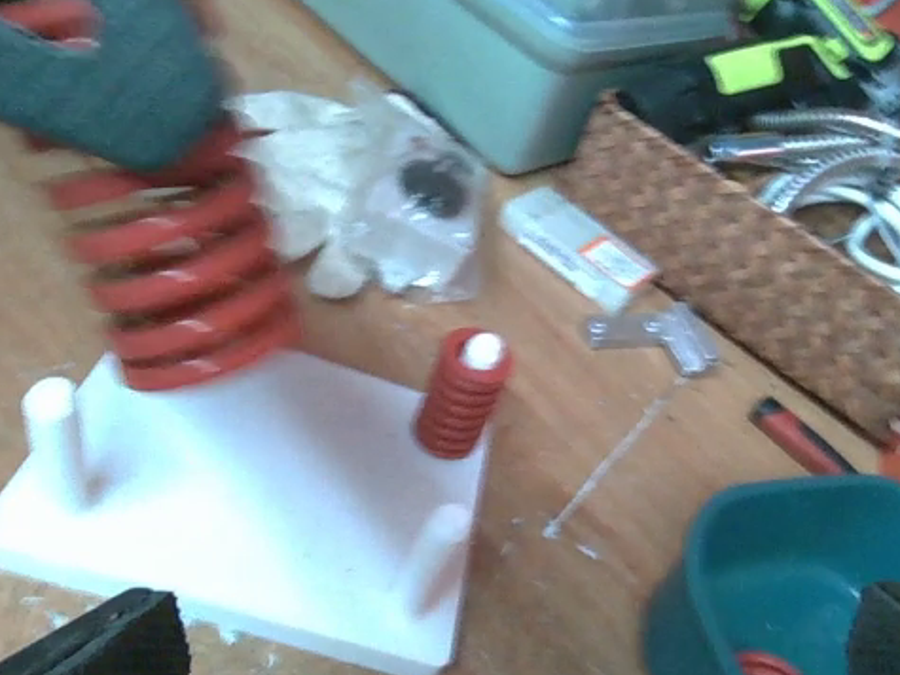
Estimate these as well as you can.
Measured sideways from the fingers, the position of the large spring @ (194, 289) is 4.6 cm left.
The hand is nearer to either the red spring @ (463, 393) or the teal bin @ (783, 554), and that one is the red spring.
The gripper's remaining advance to be level with the large spring @ (194, 289) is 2.6 cm.
Aligning the fingers with the large spring @ (194, 289), as seen in the wrist camera, takes a vertical move of 3.6 cm up.
